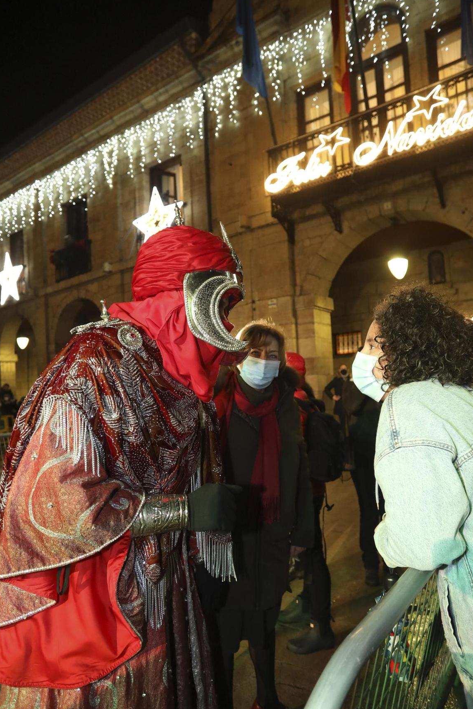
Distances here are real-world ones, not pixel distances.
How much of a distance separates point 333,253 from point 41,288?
1129cm

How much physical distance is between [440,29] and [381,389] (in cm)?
1026

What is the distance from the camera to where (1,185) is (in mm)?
18791

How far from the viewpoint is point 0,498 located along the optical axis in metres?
1.47

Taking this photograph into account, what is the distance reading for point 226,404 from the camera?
8.33 ft

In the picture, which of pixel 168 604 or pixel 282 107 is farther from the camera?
pixel 282 107

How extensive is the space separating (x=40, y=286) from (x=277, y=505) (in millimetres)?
16678

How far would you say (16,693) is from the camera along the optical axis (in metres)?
1.35

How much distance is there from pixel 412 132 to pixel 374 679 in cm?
945

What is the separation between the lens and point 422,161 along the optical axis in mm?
8792

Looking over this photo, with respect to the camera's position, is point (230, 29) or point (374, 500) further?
point (230, 29)

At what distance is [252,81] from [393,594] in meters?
10.7

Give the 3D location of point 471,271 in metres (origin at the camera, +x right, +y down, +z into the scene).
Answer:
(5.27, -1.86, 10.58)

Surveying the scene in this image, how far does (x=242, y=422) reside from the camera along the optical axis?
2523mm

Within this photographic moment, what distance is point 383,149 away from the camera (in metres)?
9.16

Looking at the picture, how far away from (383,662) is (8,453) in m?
1.22

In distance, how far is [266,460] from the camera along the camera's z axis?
2.55 m

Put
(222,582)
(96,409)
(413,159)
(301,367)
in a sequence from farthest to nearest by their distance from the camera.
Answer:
(413,159) → (301,367) → (222,582) → (96,409)

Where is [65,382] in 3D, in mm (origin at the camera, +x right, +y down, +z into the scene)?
(-507, 86, 1438)

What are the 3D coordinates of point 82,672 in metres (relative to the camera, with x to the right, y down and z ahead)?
(-0.43, 0.90, 1.33)

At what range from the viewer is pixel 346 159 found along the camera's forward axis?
977 centimetres

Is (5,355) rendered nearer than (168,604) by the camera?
No

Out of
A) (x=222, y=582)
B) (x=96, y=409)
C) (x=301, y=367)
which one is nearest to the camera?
(x=96, y=409)
